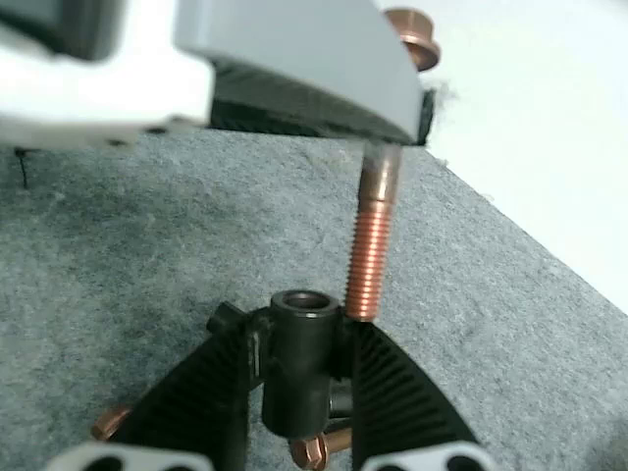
I want to know how far the black sleeve near 299,373 is from the camera.
A) 27 mm
B) 116 mm
C) 56 mm
B) 116 mm
Range to point 144,237?
A) 402 mm
B) 166 mm
C) 258 mm
D) 106 mm
C) 258 mm
Point 156,240 is how far from the camera?
A) 137 mm
B) 260 mm
C) 72 mm
B) 260 mm
What depth does the camera see point 87,256 at?
A) 386 mm
B) 235 mm
B) 235 mm
Report the point-to-point distance between point 156,240 and the black sleeve near 299,373.
A) 115 mm
B) 76 mm
C) 173 mm
D) 262 mm
C) 173 mm
How much distance separates the camera from point 329,183?
A) 1754 mm
B) 376 mm
C) 1050 mm
D) 628 mm
B) 376 mm
What is the true 3D distance from point 26,315 to point 87,256?
A) 124 mm
B) 73 mm
C) 43 mm
C) 43 mm
